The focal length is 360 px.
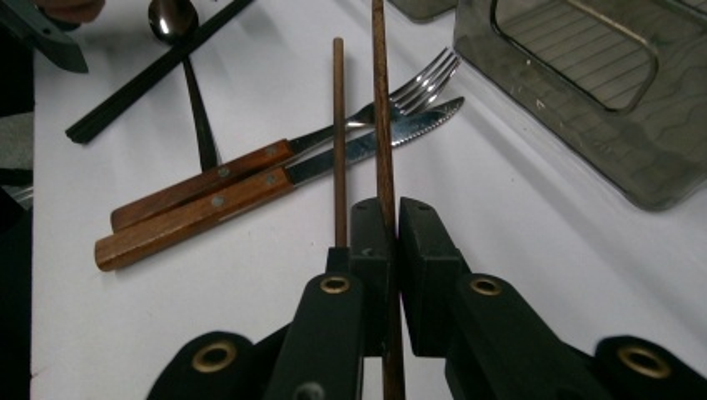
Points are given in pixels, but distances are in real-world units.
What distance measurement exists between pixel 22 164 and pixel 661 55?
1.624 m

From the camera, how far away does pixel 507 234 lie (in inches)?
6.35

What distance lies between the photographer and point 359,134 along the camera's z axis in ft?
0.655

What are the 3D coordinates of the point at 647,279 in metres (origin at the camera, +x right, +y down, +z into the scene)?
(0.118, 0.031, 0.143)

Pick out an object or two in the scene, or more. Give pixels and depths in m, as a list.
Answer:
- wooden-handled fork [250, 164]: 0.190 m
- spoon bowl [170, 20]: 0.264 m
- brown chopstick [382, 117]: 0.132 m
- bin wall [582, 125]: 0.165 m

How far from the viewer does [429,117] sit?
0.200 meters

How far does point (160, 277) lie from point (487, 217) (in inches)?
6.21

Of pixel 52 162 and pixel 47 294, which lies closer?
pixel 47 294

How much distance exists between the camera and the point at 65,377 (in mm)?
154

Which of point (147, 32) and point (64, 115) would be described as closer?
point (64, 115)

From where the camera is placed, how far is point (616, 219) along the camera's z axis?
0.520ft

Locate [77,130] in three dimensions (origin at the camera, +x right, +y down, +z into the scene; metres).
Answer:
(-0.174, -0.045, 0.227)

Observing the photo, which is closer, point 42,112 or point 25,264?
point 25,264

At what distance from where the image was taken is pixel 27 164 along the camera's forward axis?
3.938 feet

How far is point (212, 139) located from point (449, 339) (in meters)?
0.190

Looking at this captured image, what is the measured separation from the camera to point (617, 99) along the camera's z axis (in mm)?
191

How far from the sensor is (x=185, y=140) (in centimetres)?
22.1

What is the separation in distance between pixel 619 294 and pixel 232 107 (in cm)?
22.5
